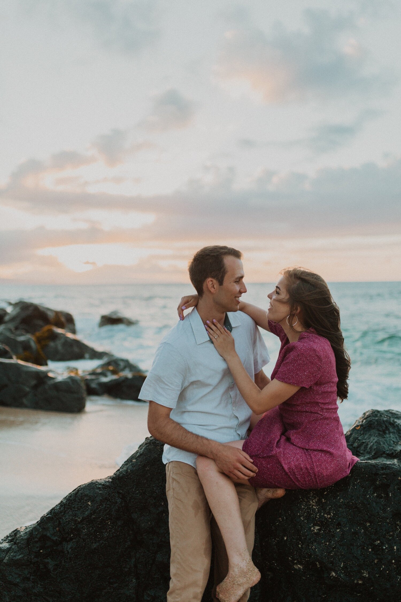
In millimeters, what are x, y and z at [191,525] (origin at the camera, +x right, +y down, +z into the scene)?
(-60, 1456, 3254)

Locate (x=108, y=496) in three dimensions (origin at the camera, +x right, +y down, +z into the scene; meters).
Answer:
(-0.65, 1.39, 3.57)

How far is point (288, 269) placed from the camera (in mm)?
3674

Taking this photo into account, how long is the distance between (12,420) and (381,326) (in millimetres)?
20631

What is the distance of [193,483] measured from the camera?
3381 mm

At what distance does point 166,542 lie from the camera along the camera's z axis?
3.55m

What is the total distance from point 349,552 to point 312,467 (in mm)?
626

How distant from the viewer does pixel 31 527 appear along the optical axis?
140 inches

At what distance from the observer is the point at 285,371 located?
3.28 m

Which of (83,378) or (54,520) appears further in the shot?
(83,378)

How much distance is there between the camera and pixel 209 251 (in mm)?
3781

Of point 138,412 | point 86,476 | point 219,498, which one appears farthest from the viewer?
point 138,412

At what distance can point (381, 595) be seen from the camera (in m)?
3.29

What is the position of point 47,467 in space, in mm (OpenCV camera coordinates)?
(-2003, 2186, 6590)

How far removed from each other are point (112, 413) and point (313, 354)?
7.09 m

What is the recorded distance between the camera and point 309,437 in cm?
331

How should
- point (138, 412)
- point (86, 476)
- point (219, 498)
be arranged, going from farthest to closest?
point (138, 412)
point (86, 476)
point (219, 498)

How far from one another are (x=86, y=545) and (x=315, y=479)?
5.36 ft

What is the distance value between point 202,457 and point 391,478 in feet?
4.13

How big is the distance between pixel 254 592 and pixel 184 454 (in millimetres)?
1107

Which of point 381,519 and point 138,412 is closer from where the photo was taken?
point 381,519

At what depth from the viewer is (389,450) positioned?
156 inches

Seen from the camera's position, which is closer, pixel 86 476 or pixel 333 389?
pixel 333 389
